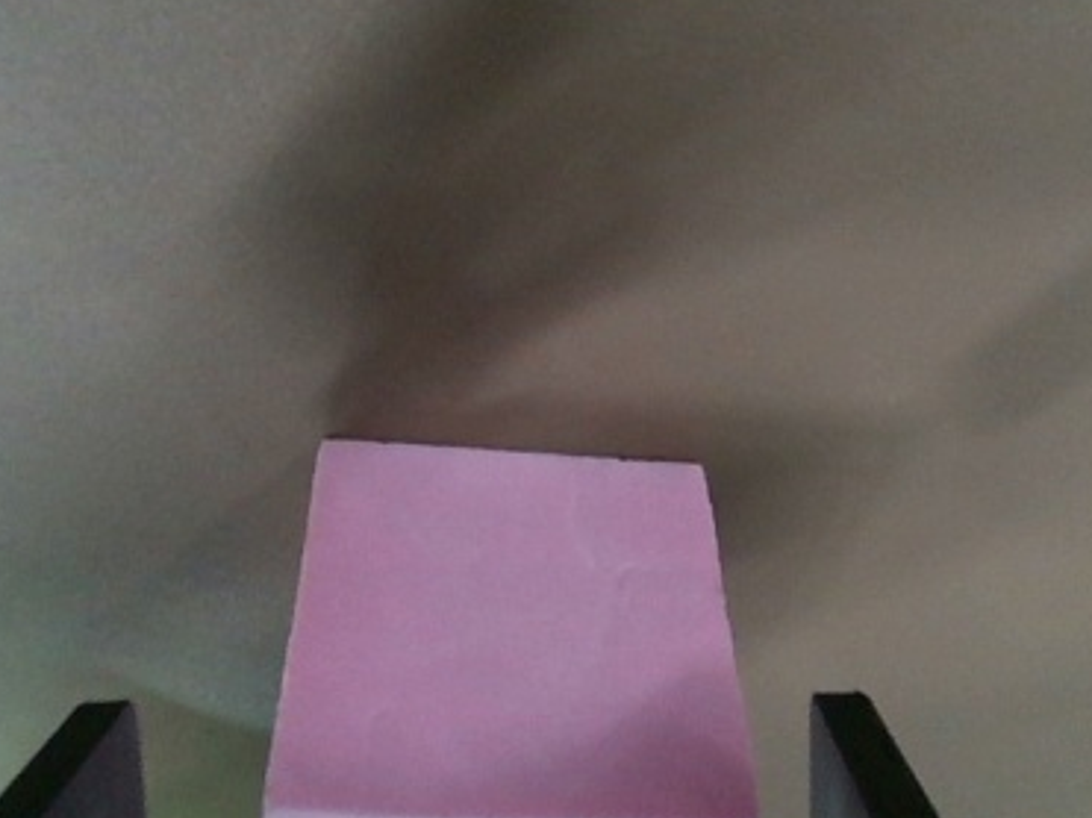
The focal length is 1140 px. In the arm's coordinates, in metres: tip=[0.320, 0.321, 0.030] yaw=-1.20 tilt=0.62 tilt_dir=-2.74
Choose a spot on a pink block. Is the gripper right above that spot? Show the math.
Pink block: at (504, 748)
Spot straight below the gripper: (479, 710)
Gap right in the image ≈ 0.004 m
Gap up in the image ≈ 0.017 m, after correcting for the viewing angle (in raw pixels, the point is below the landing spot)
Image right, in the arm's axes = (cos(yaw), sin(yaw)) = (cos(-1.20), sin(-1.20)) = (0.362, -0.932)
Image up, in the arm's axes = (-sin(yaw), cos(yaw)) = (0.932, 0.362)
Move = gap right × image right + gap up × image up = 0.004 × (0.362, -0.932) + 0.017 × (0.932, 0.362) = (0.017, 0.002) m
Goal = tip + move = (0.320, 0.321) + (0.017, 0.002) = (0.337, 0.323) m
Length of the move = √(0.017² + 0.002²) = 0.017 m
Lined up (within 0.02 m)? 0.017 < 0.02, so yes
